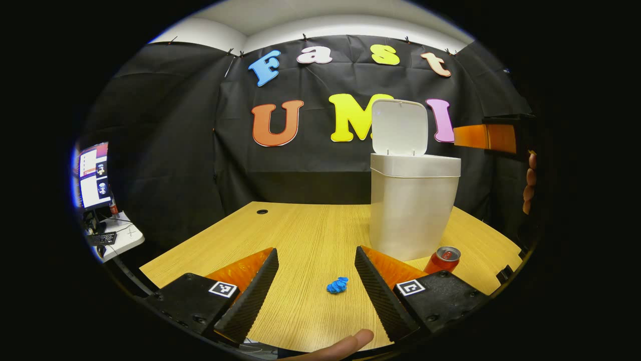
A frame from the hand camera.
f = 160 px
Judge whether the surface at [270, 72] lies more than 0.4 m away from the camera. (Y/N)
Y.

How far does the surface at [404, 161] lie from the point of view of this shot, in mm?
249 mm.

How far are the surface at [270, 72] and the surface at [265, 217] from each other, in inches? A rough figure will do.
36 in.

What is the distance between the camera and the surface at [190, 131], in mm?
587 mm.

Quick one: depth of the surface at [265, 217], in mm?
585 mm.

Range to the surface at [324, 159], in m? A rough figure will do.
0.75 m.

